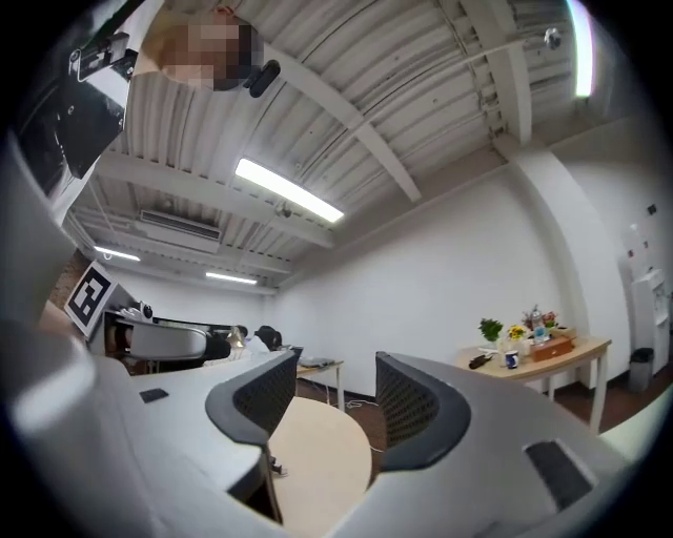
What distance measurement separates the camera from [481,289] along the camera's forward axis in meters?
1.406

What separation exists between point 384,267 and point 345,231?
3.484 ft

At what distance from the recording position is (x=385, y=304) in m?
2.215

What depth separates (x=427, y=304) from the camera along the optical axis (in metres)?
1.810

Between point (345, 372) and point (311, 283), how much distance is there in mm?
1958

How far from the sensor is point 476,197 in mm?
1530

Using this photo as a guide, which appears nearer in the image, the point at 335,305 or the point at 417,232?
the point at 417,232

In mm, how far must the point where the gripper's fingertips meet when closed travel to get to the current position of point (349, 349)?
2693

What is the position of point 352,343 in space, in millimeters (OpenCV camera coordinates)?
(239, 1170, 2471)

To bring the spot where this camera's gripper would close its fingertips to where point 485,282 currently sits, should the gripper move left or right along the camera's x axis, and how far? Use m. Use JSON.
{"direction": "right", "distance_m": 1.632}

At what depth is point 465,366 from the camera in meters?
0.867

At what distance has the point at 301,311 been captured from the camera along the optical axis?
3.625m

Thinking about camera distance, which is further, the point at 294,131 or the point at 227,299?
the point at 227,299

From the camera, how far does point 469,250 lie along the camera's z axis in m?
1.556

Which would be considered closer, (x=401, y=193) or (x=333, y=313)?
(x=401, y=193)

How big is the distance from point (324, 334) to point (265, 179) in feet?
8.888

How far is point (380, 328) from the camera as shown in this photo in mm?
2194

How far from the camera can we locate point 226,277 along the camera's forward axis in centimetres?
331.1

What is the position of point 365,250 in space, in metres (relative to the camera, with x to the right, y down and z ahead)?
(0.462, -0.360, 2.654)

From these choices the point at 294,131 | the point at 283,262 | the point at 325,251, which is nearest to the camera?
the point at 294,131

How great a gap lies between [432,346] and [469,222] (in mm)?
1585

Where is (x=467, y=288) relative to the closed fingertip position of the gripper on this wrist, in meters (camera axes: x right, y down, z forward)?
(1.477, 0.136, 1.408)

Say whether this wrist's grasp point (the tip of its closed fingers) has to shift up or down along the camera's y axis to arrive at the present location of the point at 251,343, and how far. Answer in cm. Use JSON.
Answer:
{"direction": "down", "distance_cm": 70.3}

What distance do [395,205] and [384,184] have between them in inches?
14.37

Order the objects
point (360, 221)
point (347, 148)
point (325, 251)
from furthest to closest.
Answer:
point (325, 251)
point (360, 221)
point (347, 148)

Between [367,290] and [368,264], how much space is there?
429mm

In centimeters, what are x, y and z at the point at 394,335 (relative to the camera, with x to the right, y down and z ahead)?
(77.5, 87.5, 202.3)
